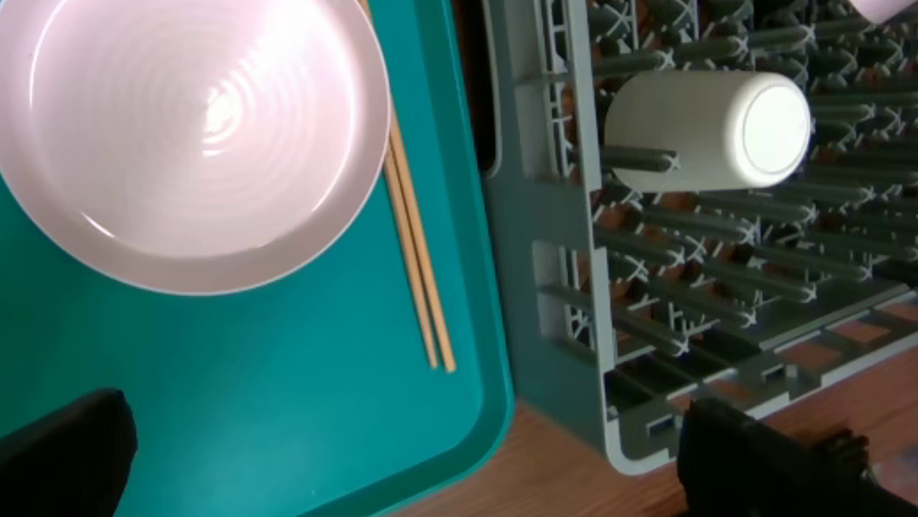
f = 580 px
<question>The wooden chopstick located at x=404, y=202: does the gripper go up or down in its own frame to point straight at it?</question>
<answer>down</answer>
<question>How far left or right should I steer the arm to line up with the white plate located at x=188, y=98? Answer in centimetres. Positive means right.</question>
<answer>-11.1</answer>
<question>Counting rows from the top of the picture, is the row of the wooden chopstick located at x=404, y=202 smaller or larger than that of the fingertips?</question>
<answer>smaller</answer>
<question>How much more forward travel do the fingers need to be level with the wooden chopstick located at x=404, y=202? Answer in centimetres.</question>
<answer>23.7</answer>
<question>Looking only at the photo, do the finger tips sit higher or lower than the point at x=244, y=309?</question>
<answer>lower</answer>
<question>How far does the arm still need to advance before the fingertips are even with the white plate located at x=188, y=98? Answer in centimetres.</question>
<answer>21.4</answer>
